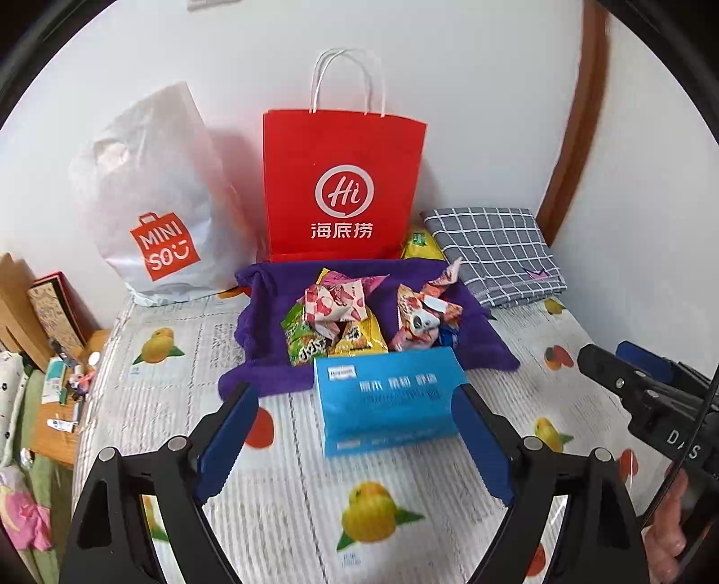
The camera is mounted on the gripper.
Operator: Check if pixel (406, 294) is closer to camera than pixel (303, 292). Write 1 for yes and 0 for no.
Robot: 1
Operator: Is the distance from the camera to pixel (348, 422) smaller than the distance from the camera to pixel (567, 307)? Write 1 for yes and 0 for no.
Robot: 1
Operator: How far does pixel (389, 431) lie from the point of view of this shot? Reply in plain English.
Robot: The distance from the camera to pixel (389, 431) is 23.2 cm.
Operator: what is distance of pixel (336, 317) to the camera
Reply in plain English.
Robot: From the viewpoint of this photo, pixel (336, 317) is 31.5 cm away.
